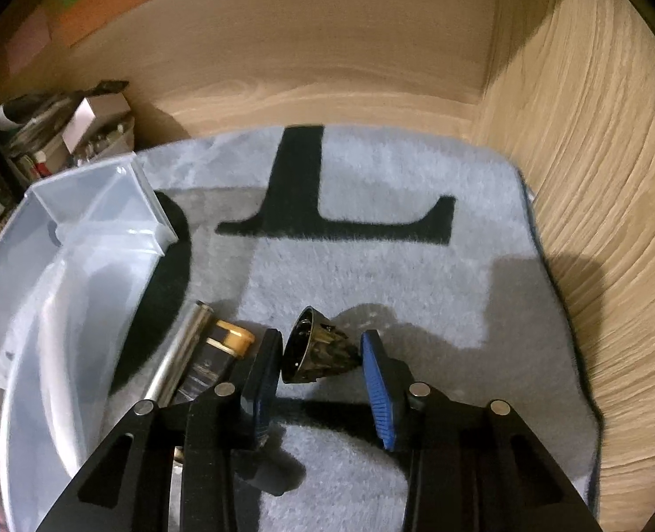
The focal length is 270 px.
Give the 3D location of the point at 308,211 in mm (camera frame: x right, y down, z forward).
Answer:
(-13, -39, 193)

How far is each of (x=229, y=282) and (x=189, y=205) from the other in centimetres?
9.0

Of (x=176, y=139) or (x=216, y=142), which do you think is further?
(x=176, y=139)

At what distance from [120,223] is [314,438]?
0.203 metres

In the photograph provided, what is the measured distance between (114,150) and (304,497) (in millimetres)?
367

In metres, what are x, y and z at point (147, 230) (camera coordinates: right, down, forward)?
(-0.129, -0.026, 0.164)

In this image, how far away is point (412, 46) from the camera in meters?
0.204

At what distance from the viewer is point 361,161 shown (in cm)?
22.1

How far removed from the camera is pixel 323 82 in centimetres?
25.0

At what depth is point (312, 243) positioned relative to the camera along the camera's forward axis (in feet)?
0.582

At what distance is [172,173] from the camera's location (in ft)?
0.742

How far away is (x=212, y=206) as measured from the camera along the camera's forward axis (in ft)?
0.654

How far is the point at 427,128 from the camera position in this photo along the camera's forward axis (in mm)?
281

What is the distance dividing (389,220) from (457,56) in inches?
8.47

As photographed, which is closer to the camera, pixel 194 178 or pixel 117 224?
pixel 117 224

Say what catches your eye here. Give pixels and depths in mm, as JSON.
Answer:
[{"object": "grey mat", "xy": [415, 288], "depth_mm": 156}]

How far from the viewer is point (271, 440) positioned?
108 mm

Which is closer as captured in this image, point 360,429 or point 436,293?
point 360,429
